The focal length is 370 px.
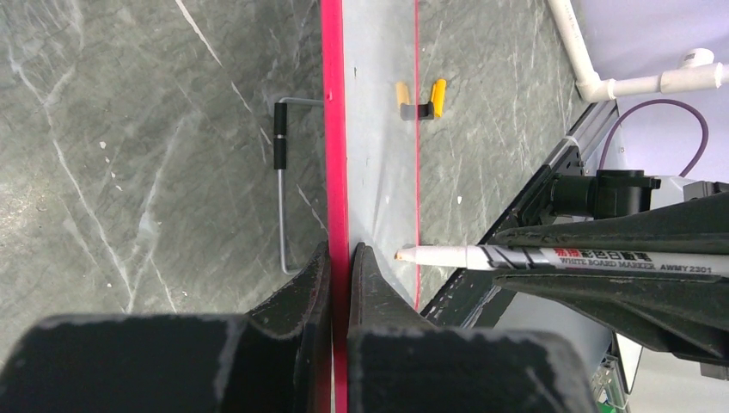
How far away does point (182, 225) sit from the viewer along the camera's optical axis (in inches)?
10.89

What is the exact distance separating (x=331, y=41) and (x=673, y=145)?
0.847 metres

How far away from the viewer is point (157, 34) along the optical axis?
0.256 m

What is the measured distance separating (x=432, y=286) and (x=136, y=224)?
32.0 cm

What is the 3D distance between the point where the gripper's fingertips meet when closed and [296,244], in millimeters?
194

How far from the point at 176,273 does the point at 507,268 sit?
0.239m

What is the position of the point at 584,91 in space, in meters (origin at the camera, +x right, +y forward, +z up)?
(0.374, 0.624, 0.199)

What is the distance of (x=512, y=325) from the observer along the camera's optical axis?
22.07 inches

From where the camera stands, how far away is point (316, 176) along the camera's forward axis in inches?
13.45

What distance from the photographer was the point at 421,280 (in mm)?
438

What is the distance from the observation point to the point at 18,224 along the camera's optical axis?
222mm

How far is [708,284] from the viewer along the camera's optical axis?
107 mm

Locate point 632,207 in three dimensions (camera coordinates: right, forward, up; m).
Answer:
(0.348, 0.475, 0.001)

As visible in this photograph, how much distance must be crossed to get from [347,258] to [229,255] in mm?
207

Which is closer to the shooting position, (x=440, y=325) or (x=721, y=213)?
(x=721, y=213)

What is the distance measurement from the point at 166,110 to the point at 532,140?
1.618 feet

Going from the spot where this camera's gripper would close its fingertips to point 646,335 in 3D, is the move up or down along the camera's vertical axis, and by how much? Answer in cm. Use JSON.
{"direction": "down", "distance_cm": 3.4}

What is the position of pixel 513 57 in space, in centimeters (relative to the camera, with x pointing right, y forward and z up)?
(20.8, 51.0, 21.0)

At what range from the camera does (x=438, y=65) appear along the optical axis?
42.3 centimetres

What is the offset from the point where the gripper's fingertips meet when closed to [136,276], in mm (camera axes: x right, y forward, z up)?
(-155, 112, -31)

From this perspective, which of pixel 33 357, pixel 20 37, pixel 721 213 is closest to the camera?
pixel 33 357

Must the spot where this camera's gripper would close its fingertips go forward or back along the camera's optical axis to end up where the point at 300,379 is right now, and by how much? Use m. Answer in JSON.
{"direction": "back", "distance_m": 0.097}

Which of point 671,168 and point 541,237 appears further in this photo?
point 671,168

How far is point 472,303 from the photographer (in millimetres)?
494

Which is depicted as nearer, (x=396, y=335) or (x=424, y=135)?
(x=396, y=335)

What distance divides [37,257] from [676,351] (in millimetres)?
337

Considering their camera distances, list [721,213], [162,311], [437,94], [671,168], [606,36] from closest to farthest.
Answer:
1. [721,213]
2. [162,311]
3. [437,94]
4. [606,36]
5. [671,168]
